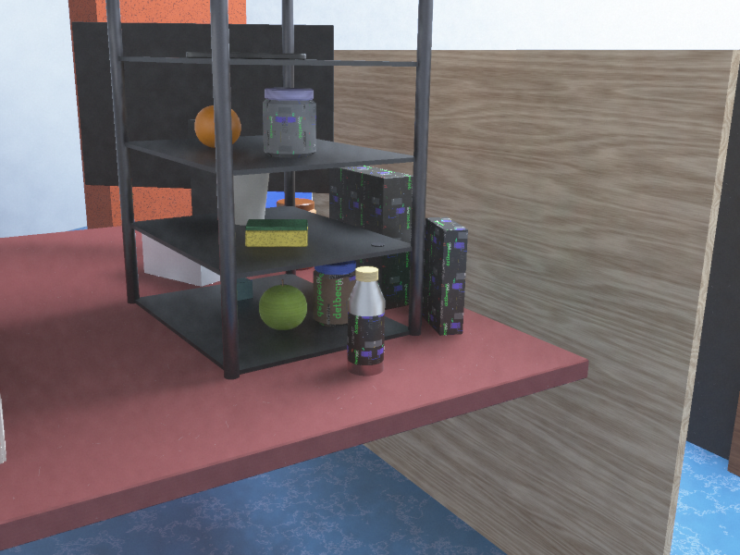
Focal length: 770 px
estimated depth of the box at [444, 275] - 116.7 cm
the phone at [250, 55] z distance from camera - 103.6 cm
greater camera distance (pixel [267, 175], the jar at [289, 122]) - pixel [267, 175]
